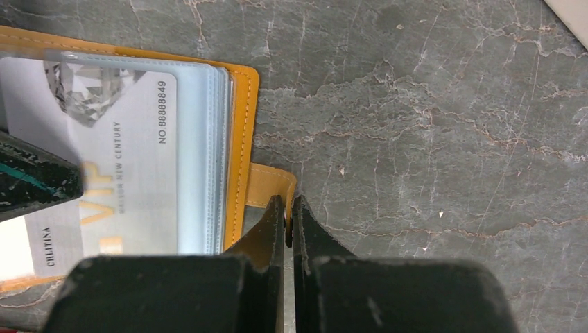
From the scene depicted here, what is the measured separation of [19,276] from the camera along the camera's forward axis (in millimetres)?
128

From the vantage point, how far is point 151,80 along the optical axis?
4.58 inches

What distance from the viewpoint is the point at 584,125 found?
0.186m

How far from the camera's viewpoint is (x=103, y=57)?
112mm

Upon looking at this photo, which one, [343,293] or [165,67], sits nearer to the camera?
[343,293]

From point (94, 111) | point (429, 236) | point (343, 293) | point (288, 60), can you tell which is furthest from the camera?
point (429, 236)

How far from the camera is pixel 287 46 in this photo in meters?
0.135

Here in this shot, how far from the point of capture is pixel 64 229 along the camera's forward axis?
0.122 m

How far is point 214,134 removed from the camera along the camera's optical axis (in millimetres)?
130

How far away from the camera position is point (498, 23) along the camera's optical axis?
0.507 feet

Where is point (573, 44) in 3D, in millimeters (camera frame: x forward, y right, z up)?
(168, 158, 69)

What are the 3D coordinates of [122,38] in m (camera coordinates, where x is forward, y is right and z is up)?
(0.120, -0.069, 0.052)

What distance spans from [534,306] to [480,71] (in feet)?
0.620

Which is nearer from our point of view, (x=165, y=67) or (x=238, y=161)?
(x=165, y=67)

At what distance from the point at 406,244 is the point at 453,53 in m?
0.110

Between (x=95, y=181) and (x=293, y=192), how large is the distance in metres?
0.088
